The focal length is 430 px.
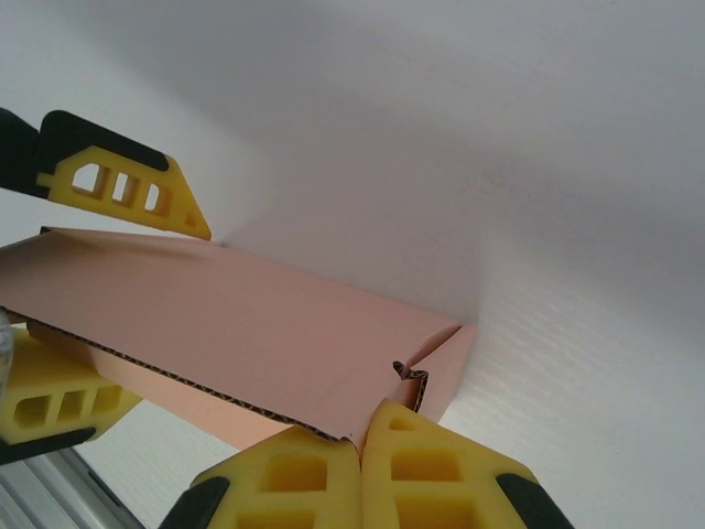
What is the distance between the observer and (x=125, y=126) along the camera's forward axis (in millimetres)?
276

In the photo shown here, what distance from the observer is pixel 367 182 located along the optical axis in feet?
0.712

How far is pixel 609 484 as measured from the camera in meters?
0.176

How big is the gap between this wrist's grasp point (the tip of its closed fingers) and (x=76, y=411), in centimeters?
10.0

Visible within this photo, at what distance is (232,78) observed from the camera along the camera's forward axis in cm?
24.8

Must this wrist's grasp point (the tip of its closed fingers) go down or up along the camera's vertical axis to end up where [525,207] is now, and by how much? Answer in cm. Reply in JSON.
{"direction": "up", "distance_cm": 6.0}

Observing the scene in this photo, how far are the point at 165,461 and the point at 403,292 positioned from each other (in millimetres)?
179

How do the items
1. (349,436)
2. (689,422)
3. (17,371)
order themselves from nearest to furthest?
1. (349,436)
2. (17,371)
3. (689,422)

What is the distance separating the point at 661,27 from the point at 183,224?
22.3cm

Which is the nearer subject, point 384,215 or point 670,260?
point 670,260

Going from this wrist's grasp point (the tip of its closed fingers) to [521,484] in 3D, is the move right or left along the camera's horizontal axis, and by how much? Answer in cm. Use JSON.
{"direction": "right", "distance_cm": 2.3}

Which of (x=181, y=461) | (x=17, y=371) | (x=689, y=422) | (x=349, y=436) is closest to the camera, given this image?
(x=349, y=436)

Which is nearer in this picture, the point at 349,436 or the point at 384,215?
the point at 349,436

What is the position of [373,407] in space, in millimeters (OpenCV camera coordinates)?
(4, 29, 87)

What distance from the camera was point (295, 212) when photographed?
9.08 inches

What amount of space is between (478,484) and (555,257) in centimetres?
14.7

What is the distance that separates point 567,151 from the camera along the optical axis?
18.5cm

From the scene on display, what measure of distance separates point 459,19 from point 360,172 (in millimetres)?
86

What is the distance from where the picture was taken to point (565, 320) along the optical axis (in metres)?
0.184

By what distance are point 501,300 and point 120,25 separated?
0.294 metres

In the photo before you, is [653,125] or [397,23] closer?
[653,125]

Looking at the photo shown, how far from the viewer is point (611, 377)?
177 mm

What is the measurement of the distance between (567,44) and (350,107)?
103 millimetres

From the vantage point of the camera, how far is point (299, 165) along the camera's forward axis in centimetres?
23.1

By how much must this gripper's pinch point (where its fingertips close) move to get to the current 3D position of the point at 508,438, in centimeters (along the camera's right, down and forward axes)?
(6.7, 4.2, 9.6)

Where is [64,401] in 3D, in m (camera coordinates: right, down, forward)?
(-0.093, 0.044, 0.136)

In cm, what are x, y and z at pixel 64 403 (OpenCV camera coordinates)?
(-9.3, 4.5, 13.6)
